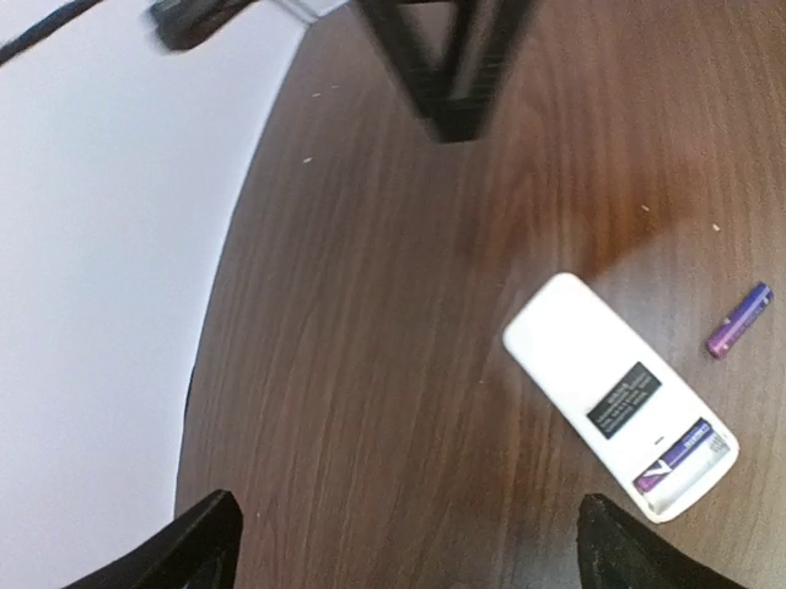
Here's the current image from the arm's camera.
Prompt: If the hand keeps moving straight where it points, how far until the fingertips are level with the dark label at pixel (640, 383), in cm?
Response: 7.6 cm.

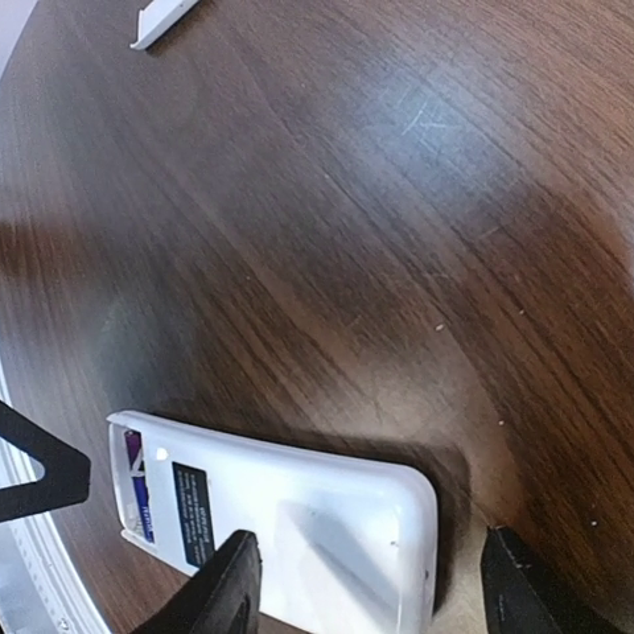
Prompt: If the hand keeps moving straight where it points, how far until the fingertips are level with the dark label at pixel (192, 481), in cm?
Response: 3.0 cm.

